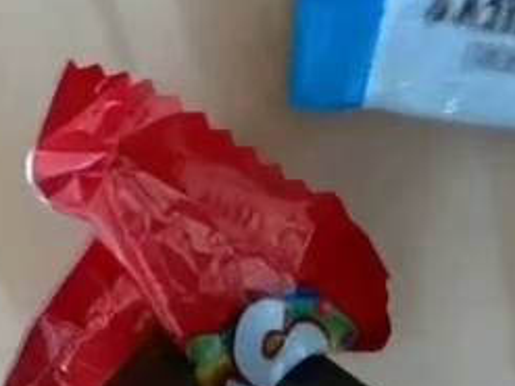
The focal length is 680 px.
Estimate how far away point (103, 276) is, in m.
0.102
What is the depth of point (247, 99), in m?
0.114
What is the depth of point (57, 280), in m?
0.123
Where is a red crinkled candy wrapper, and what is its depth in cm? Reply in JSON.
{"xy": [219, 234], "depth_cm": 8.5}
